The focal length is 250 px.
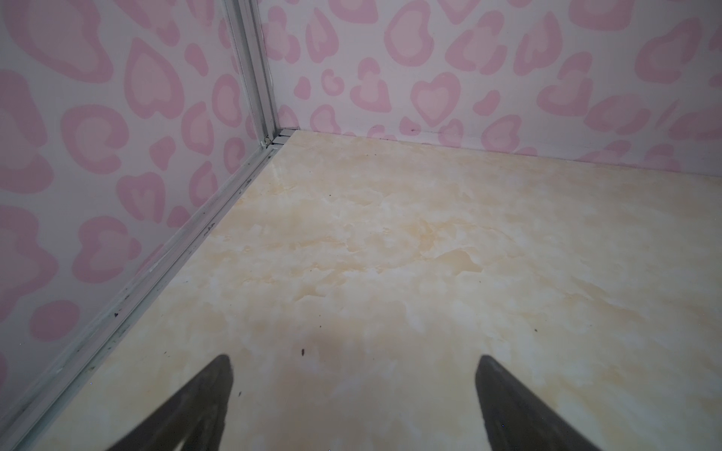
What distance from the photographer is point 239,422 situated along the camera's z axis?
164 mm

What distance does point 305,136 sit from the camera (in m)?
0.431

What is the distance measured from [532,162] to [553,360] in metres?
0.282

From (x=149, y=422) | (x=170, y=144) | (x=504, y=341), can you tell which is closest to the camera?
(x=149, y=422)

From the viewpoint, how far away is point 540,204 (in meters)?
0.306

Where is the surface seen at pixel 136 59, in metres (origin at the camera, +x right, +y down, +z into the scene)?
(-0.223, -0.161, 0.262)

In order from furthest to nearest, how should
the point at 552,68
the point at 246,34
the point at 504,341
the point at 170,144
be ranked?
the point at 246,34 > the point at 552,68 > the point at 170,144 > the point at 504,341

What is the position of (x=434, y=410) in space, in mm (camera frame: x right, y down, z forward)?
(55, 115, 167)

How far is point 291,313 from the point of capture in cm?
21.5

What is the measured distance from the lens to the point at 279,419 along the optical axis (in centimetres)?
16.5

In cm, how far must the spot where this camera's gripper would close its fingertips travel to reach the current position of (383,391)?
10.2

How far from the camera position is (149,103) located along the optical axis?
0.922 ft

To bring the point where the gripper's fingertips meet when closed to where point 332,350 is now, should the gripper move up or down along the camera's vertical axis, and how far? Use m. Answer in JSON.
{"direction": "down", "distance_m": 0.039}

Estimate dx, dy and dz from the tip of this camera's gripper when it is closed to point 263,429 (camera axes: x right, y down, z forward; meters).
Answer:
(-0.055, 0.071, 0.067)

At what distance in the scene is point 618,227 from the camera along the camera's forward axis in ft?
0.915

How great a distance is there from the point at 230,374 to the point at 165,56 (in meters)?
0.350

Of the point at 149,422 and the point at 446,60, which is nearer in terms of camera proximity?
the point at 149,422

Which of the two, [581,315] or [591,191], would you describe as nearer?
[581,315]

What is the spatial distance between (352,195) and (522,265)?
0.645 ft

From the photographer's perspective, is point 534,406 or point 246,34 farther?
point 246,34

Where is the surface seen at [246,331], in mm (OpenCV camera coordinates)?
(-85, 80, 204)

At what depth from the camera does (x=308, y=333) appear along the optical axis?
20.3 cm

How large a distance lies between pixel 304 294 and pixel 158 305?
0.127 metres

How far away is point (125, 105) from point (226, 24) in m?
0.199

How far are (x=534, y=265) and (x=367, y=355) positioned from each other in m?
0.184

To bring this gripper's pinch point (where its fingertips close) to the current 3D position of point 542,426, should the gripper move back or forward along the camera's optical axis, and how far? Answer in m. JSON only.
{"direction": "back", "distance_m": 0.032}

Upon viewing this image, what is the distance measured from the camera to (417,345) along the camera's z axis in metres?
0.195
